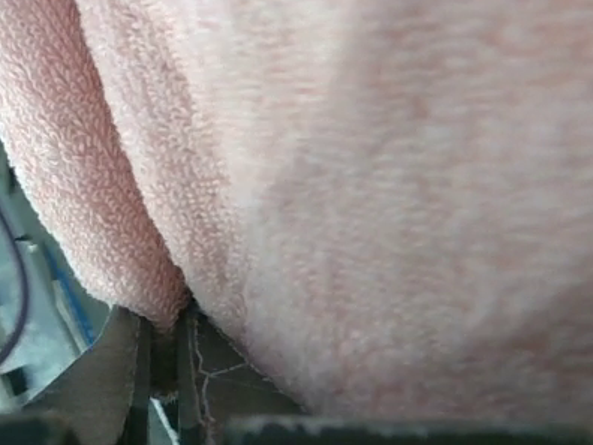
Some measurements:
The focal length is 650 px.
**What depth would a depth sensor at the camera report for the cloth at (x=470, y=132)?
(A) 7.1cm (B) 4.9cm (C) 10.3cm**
(A)

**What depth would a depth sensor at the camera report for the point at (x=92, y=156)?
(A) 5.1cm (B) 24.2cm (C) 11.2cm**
(C)

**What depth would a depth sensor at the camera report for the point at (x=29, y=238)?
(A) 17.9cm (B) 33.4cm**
(B)

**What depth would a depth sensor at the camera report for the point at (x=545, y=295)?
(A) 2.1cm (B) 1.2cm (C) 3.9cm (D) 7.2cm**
(D)

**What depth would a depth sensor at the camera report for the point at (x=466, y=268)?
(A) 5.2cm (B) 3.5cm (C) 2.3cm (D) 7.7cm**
(D)

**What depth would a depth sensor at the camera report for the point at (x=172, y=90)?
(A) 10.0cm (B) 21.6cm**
(A)

